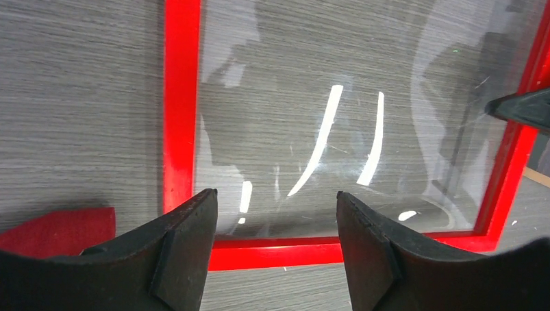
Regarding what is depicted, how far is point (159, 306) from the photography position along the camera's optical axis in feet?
0.259

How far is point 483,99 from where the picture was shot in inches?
12.88

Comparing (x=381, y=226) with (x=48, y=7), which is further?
(x=48, y=7)

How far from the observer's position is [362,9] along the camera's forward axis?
0.803ft

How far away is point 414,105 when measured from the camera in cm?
29.3

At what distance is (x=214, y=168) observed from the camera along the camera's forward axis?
23.8cm

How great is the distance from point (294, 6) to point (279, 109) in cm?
7.8

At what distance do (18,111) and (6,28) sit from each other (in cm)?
4.7

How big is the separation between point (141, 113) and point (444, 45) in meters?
0.282

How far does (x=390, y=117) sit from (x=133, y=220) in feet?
0.803

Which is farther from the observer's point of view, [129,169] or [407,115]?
[407,115]

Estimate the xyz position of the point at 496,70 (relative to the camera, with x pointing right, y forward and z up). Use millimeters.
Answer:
(246, 321, 94)

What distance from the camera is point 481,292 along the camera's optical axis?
0.046 m

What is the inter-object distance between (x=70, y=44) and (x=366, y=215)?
0.198 metres

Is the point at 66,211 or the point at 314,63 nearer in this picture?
the point at 66,211

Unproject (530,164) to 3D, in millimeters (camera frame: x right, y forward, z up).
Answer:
(344, 388, -12)

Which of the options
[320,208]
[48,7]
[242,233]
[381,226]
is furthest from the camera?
[320,208]

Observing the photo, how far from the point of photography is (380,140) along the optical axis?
29.0 cm

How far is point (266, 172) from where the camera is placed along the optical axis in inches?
10.05

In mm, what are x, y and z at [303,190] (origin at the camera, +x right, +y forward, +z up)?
(26, 273, -33)

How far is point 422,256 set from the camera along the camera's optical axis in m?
0.063

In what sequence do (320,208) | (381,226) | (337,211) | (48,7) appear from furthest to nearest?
1. (320,208)
2. (48,7)
3. (337,211)
4. (381,226)

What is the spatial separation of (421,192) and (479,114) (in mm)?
111
